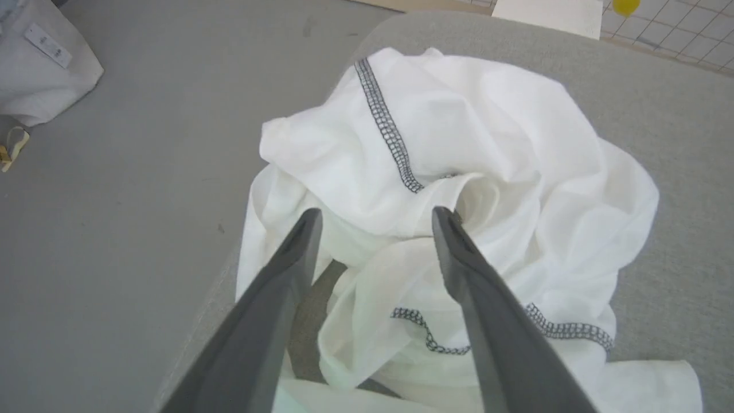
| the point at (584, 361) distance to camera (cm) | 11 |
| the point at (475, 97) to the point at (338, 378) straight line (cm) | 15 |
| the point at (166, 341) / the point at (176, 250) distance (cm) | 18 |
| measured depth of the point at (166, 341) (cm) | 54 |
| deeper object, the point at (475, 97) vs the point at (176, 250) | point at (176, 250) |
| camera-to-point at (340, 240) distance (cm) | 14 |
